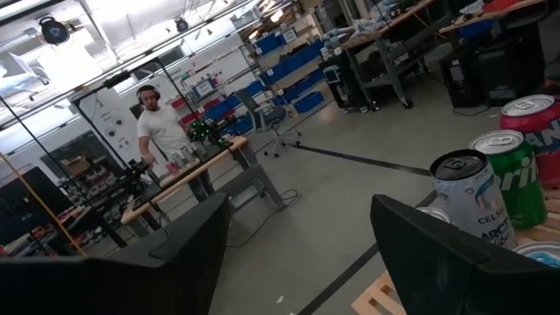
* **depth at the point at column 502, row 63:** 226 centimeters.
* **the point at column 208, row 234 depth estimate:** 8 centimeters.
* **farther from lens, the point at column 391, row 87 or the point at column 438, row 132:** The point at column 391, row 87.
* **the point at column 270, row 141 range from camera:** 492 centimeters.
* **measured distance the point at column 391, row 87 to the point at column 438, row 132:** 153 centimeters.
